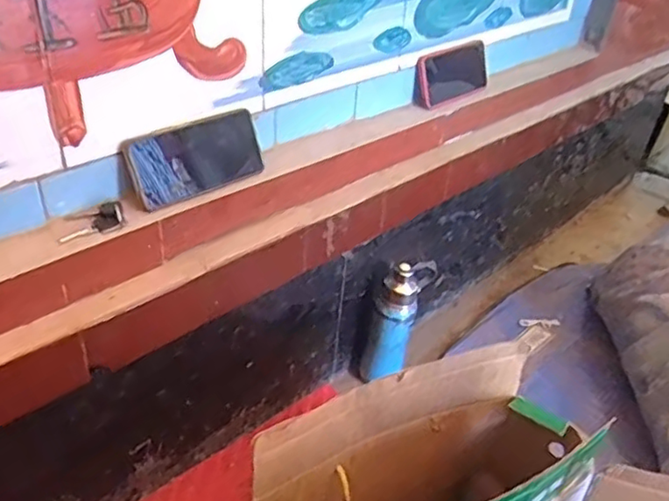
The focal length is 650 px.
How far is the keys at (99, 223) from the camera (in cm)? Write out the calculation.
Edge pixels: (58, 239), (126, 222)
Real span across the view: about 7.0 cm
Apparent span = sqrt((126 - 58)^2 + (239 - 222)^2) = 70 px
Distance from the camera = focal length * real span / apparent span = 650 * 7.0 / 70 = 65.0 cm
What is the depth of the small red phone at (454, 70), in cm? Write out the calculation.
Edge pixels: (414, 87), (486, 65)
Real span across the view: about 11.3 cm
Apparent span = sqrt((486 - 414)^2 + (87 - 65)^2) = 75 px
Distance from the camera = focal length * real span / apparent span = 650 * 11.3 / 75 = 97.9 cm
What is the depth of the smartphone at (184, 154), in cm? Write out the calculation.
Edge pixels: (130, 178), (257, 138)
Real span across the view: about 14.8 cm
Apparent span = sqrt((257 - 130)^2 + (178 - 138)^2) = 133 px
Distance from the camera = focal length * real span / apparent span = 650 * 14.8 / 133 = 72.3 cm
